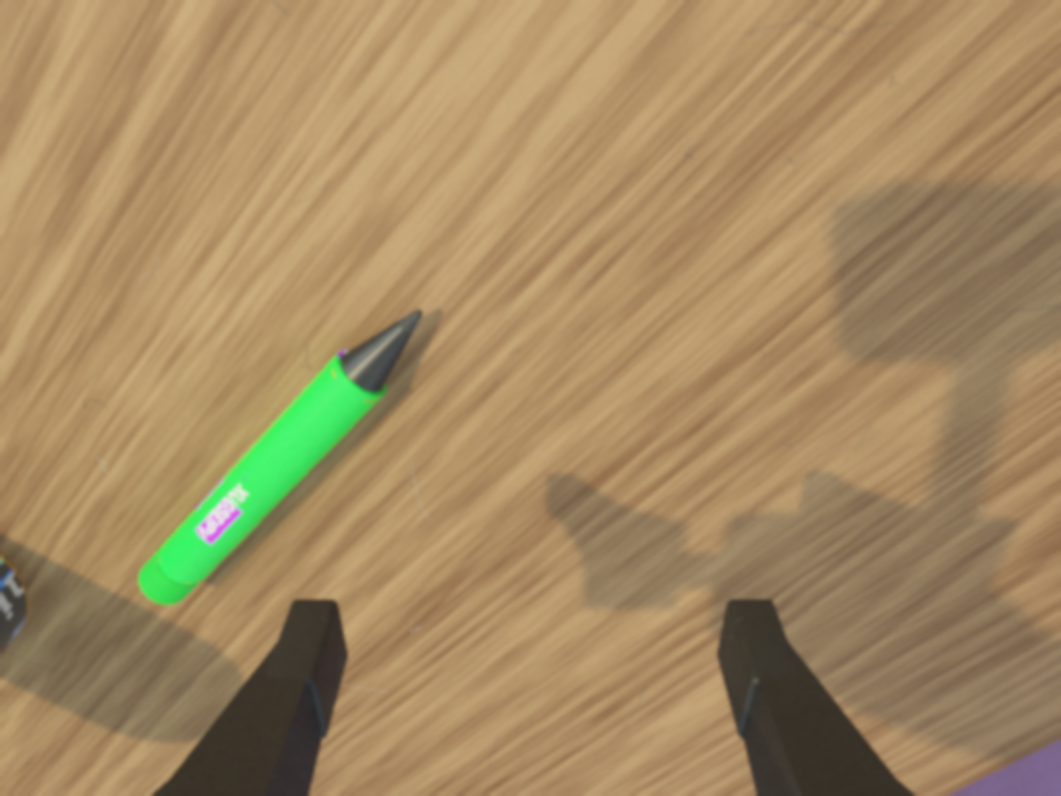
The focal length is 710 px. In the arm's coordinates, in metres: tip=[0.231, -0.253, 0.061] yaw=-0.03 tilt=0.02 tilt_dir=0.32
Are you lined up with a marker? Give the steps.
Marker: at (276, 463)
Going straight down, the gripper lands at: (525, 386)
Offset right in the image ~ -0.069 m
Offset up in the image ~ -0.014 m
Image right, in the arm's axes = (cos(yaw), sin(yaw)) = (cos(-0.03), sin(-0.03)) = (1.000, -0.030)
Image up, in the arm's axes = (-sin(yaw), cos(yaw)) = (0.030, 1.000)
Move = offset right * image right + offset up * image up = -0.069 * (1.000, -0.030) + (-0.014) * (0.030, 1.000) = (-0.069, -0.012) m
Target = tip + move = (0.231, -0.253) + (-0.069, -0.012) = (0.162, -0.265) m
Length of the move = sqrt((-0.069)**2 + (-0.012)**2) = 0.070 m
Lined up (within 0.02 m)? 0.070 >= 0.02, so no
